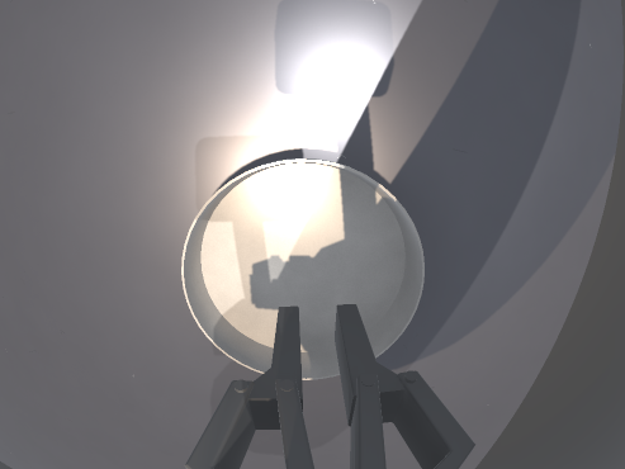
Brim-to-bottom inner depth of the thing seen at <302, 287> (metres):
0.023
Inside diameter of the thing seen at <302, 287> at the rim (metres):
0.125
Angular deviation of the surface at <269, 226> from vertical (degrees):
90
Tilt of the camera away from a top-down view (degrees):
18
